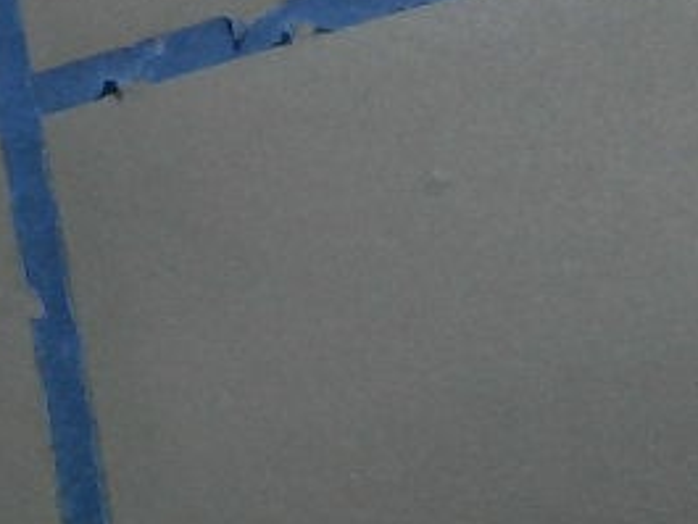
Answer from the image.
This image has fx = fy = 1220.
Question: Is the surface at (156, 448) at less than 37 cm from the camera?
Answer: Yes.

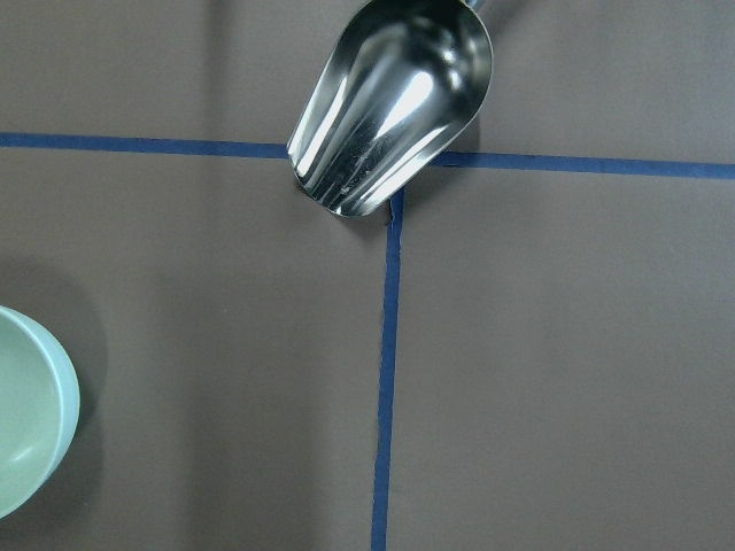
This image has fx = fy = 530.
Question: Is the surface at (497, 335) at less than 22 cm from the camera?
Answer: No.

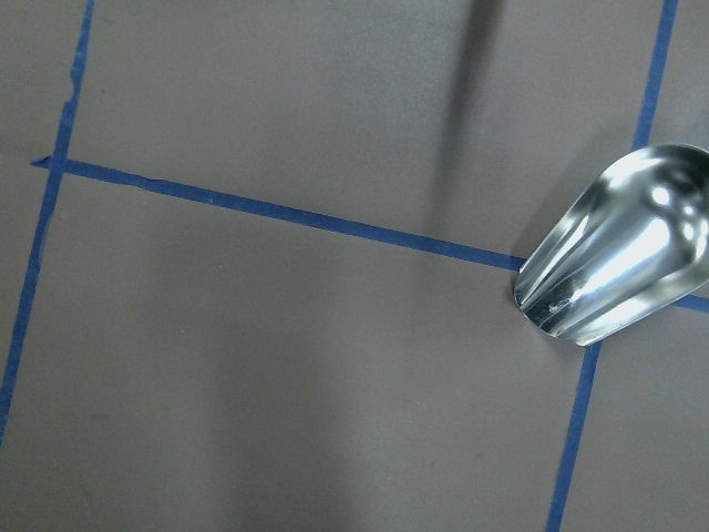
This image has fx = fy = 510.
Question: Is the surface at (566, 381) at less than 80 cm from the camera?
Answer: Yes.

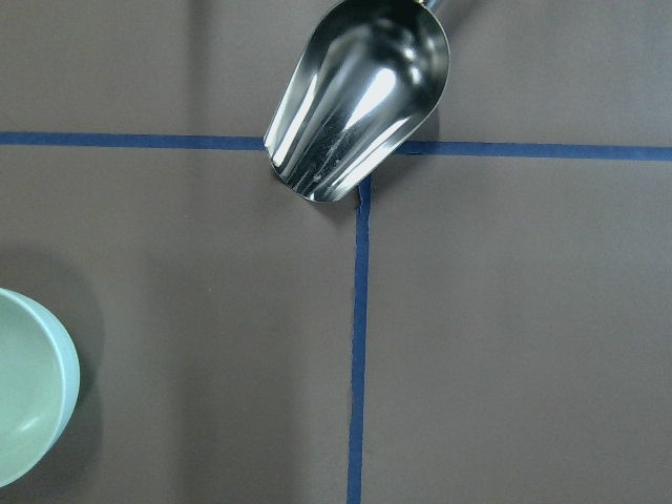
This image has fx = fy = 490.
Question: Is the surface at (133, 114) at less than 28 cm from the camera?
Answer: No.

